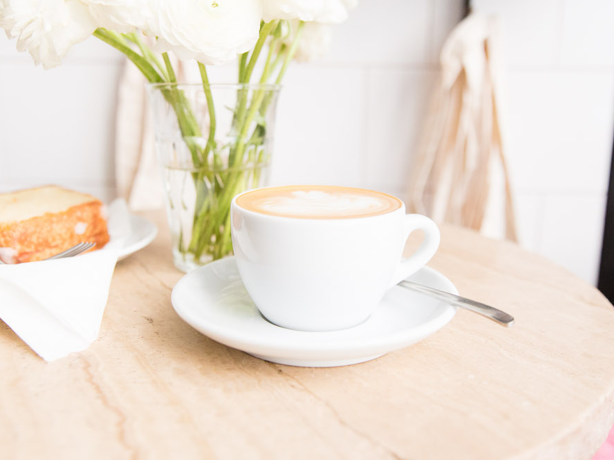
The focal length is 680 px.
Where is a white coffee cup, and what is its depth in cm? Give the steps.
Location: (324, 252)
Edges: (234, 254), (437, 247)
Size in pixels = sqrt((437 - 234)^2 + (254 - 247)^2) = 203 px
Actual size ≈ 10.4 cm
Depth = focal length * actual size / size in pixels = 680 * 10.4 / 203 = 34.8 cm
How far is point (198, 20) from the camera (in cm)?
38.5
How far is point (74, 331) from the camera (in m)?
0.369
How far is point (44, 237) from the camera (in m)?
0.486
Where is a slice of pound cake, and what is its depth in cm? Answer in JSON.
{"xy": [17, 223], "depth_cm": 47.0}
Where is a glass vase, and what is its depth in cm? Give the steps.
Location: (210, 160)
Edges: (189, 271), (222, 84)
Size in pixels = sqrt((222 - 189)^2 + (271 - 84)^2) = 190 px
Actual size ≈ 13.3 cm
Depth = focal length * actual size / size in pixels = 680 * 13.3 / 190 = 47.6 cm
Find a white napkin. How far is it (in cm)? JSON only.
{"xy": [48, 291], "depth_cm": 37.2}
